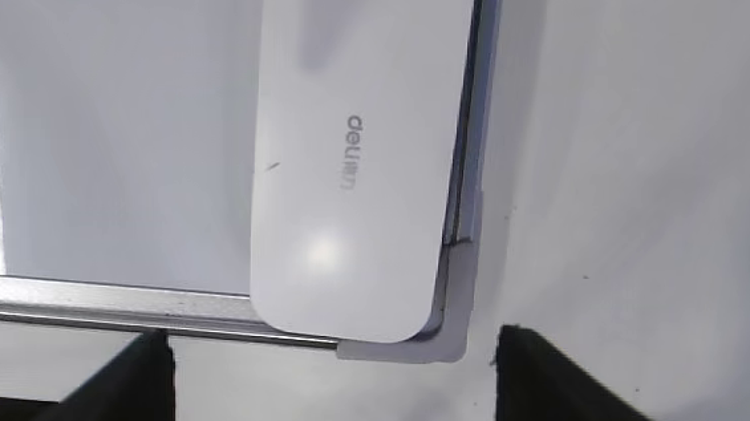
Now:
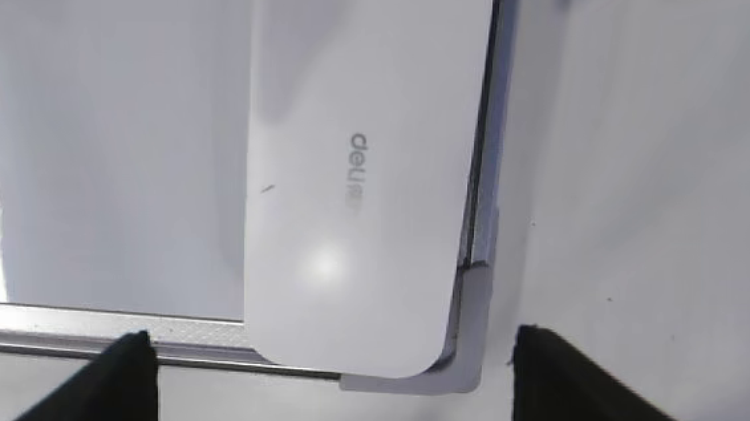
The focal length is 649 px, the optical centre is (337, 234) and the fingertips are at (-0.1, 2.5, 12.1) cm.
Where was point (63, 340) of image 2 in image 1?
[82, 312]
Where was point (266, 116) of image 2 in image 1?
[272, 99]
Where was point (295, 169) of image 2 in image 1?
[297, 148]
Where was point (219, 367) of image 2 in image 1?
[226, 337]
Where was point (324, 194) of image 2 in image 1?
[323, 171]
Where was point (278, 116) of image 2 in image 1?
[282, 99]
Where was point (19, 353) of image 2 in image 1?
[41, 324]
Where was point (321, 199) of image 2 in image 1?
[321, 176]
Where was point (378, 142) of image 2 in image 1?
[372, 123]
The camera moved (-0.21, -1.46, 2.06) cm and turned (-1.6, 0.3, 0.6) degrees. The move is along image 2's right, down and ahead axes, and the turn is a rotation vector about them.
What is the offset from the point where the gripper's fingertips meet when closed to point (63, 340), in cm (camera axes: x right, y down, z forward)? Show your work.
Same point in image 1: (82, 312)
Lens distortion: small
Without the rotation = (82, 312) rotated by (1.6, -0.3, -0.6) degrees = (80, 296)
Disparity in y = 296 - 340 = -44 px
Pixels from centre = 296 - 234 = 62 px
Depth = (focal length · move down - pixels from centre · move ahead) / disparity = (649 · (-1.46) - 62 · 2.06) / (-44) = (-947.54 - 127.72) / (-44) = -1075.26 / (-44) = 24.4 cm
Right of the camera = (x - centre x) · depth / focal length = (63 - 337) · 24.4 / 649 = -10.3 cm
Down from the camera = (y - centre y) · depth / focal length = (340 - 234) · 24.4 / 649 = 4.0 cm
Offset = (right, down, depth) - fingertips = (-10.3, 4.0, 24.4) - (-0.1, 2.5, 12.1) = (-10.2, 1.5, 12.3) cm
Is that point where the fingertips would close? no
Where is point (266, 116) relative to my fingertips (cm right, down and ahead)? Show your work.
Same point in image 1: (272, 99)
Lens distortion: small
Without the rotation = (272, 99) rotated by (1.6, -0.3, -0.6) degrees = (267, 81)
Disparity in y = 81 - 116 = -35 px
Pixels from centre = 81 - 234 = -153 px
Depth = (focal length · move down - pixels from centre · move ahead) / disparity = (649 · (-1.46) - (-153) · 2.06) / (-35) = (-947.54 - (-315.18)) / (-35) = -632.36 / (-35) = 18.1 cm
Right of the camera = (x - centre x) · depth / focal length = (266 - 337) · 18.1 / 649 = -2.0 cm
Down from the camera = (y - centre y) · depth / focal length = (116 - 234) · 18.1 / 649 = -3.3 cm
Offset = (right, down, depth) - fingertips = (-2.0, -3.3, 18.1) - (-0.1, 2.5, 12.1) = (-1.9, -5.8, 6.0) cm
Is that point where the fingertips would close? no
